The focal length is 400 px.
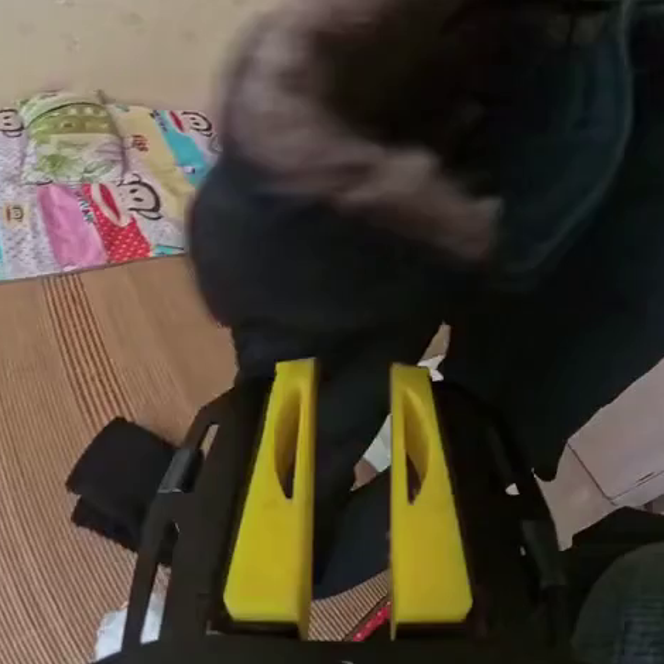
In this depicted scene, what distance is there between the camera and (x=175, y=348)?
70.5 centimetres

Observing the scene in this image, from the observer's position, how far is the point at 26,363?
55.1cm

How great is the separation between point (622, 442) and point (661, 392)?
44.2cm

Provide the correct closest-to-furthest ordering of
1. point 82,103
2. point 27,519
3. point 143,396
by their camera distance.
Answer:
1. point 27,519
2. point 143,396
3. point 82,103

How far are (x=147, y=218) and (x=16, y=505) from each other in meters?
0.695

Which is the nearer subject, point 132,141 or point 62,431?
point 62,431

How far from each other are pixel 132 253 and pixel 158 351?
0.267m

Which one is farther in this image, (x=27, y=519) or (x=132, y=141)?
(x=132, y=141)

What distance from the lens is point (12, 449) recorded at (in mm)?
463

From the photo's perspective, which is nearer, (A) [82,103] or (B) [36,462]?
(B) [36,462]

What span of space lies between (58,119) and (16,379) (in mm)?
834

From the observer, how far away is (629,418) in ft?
6.466

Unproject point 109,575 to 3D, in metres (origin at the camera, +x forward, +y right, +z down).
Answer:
(0.425, -0.309, 0.318)

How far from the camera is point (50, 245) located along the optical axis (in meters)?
0.710

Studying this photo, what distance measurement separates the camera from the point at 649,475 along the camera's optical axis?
1946 millimetres

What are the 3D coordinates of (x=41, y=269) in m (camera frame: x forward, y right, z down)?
(0.667, -0.574, -0.136)

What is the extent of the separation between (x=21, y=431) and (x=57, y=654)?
32.3cm

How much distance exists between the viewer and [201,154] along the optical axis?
3.949 feet

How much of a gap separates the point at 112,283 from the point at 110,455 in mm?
361

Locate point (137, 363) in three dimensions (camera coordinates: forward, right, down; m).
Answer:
(0.651, -0.341, 0.050)

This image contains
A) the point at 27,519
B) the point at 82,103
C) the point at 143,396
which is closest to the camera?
the point at 27,519

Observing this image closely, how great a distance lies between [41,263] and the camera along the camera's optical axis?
0.675 metres

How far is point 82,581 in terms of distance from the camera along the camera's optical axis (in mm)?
403
